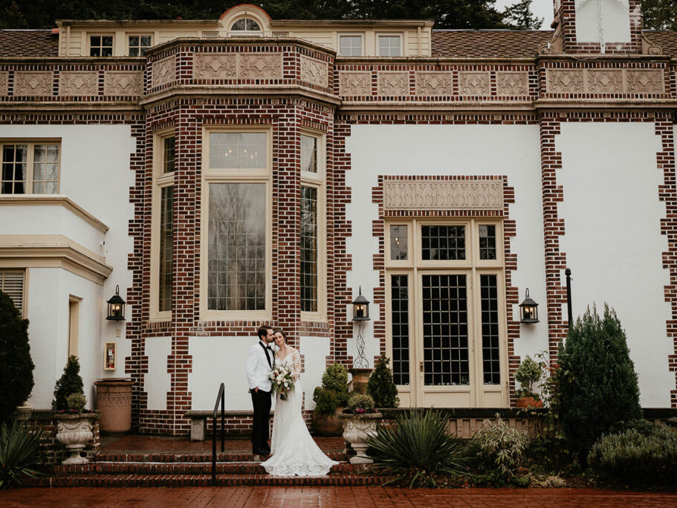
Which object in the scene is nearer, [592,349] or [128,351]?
[592,349]

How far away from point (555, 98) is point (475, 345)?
208 inches

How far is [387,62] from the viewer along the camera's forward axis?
52.1ft

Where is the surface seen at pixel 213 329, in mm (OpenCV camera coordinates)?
(-2276, 1368, 14078)

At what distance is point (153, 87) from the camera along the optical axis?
50.3 ft

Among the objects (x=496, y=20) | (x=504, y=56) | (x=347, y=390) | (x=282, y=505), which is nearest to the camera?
(x=282, y=505)

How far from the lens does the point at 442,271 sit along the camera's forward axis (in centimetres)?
1569

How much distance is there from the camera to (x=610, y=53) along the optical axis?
1614 centimetres

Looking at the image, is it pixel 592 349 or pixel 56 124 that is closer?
pixel 592 349

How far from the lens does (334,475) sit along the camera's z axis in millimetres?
10586

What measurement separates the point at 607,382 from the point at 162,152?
30.9 ft

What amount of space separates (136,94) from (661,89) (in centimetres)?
1072

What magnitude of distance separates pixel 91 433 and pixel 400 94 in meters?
8.93

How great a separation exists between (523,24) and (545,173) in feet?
60.7

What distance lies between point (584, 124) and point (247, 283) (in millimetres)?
7591

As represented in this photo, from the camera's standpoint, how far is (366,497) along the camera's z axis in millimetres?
9417

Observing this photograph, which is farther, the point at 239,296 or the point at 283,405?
the point at 239,296

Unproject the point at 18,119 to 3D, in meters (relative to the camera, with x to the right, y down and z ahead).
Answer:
(-6.53, -2.74, 15.72)

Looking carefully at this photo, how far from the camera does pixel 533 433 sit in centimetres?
1151

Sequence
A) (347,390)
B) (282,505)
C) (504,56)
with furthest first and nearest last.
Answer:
(504,56) → (347,390) → (282,505)

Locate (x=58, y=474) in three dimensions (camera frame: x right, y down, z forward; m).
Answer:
(-3.90, 3.06, 10.73)

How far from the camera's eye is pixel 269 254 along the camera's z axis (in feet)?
47.6

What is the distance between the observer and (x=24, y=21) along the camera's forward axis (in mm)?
29149
